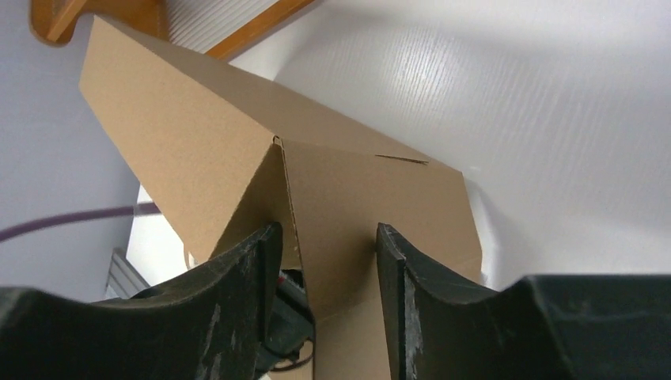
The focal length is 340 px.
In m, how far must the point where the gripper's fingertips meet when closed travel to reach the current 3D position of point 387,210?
0.04

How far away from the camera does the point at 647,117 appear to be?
21.1 centimetres

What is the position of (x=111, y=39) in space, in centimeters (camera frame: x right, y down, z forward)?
(-16.7, -10.8, 24.5)

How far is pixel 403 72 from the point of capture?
31.0cm

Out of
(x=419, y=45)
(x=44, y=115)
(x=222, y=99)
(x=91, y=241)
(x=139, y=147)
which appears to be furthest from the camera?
(x=91, y=241)

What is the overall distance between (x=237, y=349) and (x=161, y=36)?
1.993 feet

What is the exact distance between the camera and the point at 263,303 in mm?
115

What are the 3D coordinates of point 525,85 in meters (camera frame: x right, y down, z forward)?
(0.135, -0.076, 0.252)

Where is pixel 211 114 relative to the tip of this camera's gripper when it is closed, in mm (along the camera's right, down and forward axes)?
(-54, -52, 7)

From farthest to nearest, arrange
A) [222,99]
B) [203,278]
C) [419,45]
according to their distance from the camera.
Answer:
[419,45], [222,99], [203,278]

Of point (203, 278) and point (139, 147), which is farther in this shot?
point (139, 147)

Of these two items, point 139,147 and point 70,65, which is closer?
point 139,147

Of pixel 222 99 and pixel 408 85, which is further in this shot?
pixel 408 85

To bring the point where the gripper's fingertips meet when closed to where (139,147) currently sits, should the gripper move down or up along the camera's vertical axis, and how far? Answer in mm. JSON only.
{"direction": "up", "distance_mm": 42}

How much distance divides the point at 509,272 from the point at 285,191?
0.19 meters

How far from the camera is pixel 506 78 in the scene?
0.850 feet

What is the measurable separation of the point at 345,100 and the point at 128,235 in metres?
0.56

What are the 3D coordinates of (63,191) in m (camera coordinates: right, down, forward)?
(-0.459, 0.005, 0.560)

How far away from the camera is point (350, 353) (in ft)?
0.45

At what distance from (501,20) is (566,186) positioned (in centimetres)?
13.5

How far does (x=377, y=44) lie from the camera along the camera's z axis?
0.33 m

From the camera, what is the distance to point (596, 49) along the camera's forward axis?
0.23 metres

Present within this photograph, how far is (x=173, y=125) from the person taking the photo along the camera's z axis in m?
0.18

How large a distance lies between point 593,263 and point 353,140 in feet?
0.59

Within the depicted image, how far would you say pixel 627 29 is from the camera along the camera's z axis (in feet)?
0.72

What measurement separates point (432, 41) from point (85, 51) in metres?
0.53

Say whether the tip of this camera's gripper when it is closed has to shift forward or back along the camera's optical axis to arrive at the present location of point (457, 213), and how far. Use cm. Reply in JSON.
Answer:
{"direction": "forward", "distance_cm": 9.2}
